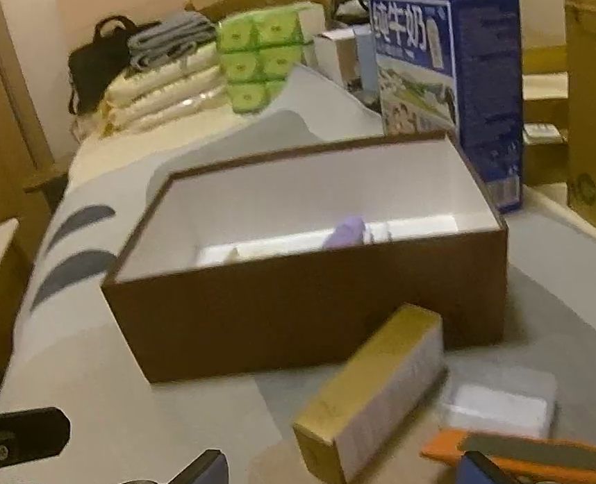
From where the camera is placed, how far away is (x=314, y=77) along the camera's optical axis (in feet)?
3.522

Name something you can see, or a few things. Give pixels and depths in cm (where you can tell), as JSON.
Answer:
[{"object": "blue milk carton box", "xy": [449, 78], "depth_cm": 54.1}, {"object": "orange utility knife", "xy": [525, 457], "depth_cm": 29.4}, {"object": "long gold box", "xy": [369, 394], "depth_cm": 33.6}, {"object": "clear plastic case", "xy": [497, 405]}, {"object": "open brown box", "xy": [289, 301], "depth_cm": 41.7}]

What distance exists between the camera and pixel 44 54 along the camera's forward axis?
165.4 centimetres

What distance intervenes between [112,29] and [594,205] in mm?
1643

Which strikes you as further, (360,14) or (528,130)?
(360,14)

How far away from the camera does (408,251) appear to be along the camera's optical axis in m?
0.388

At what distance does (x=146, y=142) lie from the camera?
4.061 feet

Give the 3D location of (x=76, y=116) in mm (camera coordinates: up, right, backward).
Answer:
(459, -767, -1661)

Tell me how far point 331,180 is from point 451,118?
15.9 cm

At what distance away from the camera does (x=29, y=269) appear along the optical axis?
1256 millimetres

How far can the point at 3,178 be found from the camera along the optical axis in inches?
69.40

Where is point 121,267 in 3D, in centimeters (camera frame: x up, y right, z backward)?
(-1.9, -16.3, -46.1)

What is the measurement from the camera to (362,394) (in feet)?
1.107

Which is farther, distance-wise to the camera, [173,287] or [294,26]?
[294,26]

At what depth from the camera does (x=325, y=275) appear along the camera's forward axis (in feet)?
1.321

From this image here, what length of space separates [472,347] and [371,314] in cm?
9.9

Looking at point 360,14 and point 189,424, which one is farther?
point 360,14

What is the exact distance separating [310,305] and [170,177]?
0.969 ft
